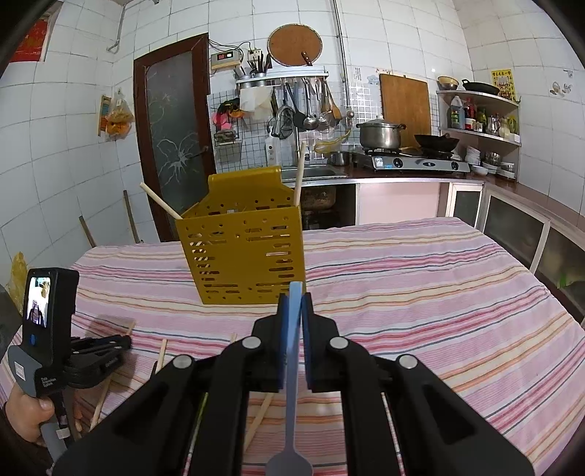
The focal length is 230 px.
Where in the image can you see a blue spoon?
(293,365)

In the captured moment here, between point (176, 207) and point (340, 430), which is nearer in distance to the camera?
point (340, 430)

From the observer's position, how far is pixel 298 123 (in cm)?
126.1

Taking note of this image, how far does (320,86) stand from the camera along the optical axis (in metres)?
1.24

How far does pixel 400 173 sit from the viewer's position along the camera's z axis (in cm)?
102.8

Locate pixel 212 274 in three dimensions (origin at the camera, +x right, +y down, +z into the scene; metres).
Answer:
(-0.105, 0.045, 0.279)

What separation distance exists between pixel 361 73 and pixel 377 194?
96.9cm

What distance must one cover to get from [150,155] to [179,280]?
1.57 meters

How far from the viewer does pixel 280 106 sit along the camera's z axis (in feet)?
4.17

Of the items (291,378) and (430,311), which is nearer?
(291,378)

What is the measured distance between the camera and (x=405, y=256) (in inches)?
13.76

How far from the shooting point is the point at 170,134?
1.36m

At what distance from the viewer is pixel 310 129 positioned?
4.242 ft

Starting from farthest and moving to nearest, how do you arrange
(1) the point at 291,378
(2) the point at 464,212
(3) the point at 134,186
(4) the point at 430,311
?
(3) the point at 134,186 > (2) the point at 464,212 > (4) the point at 430,311 > (1) the point at 291,378

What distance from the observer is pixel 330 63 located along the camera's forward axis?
46.82 inches

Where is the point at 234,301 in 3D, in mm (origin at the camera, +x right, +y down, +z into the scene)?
(-81, 84, 295)

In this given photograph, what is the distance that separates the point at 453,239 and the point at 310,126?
1161 millimetres

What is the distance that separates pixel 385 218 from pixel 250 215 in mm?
1037
